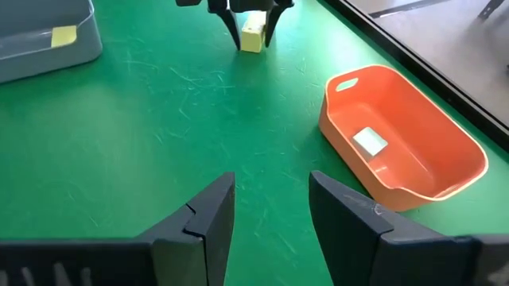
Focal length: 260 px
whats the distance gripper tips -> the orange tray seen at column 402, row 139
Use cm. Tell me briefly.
Around 26.1 centimeters, I'd say.
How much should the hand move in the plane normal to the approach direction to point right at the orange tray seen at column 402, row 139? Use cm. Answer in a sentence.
You'd move 16.6 centimeters right and 5.0 centimeters down.
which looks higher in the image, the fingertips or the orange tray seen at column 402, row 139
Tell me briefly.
The orange tray seen at column 402, row 139 is higher in the image.
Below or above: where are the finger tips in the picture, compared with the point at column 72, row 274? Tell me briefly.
In the picture, the finger tips are above the point at column 72, row 274.
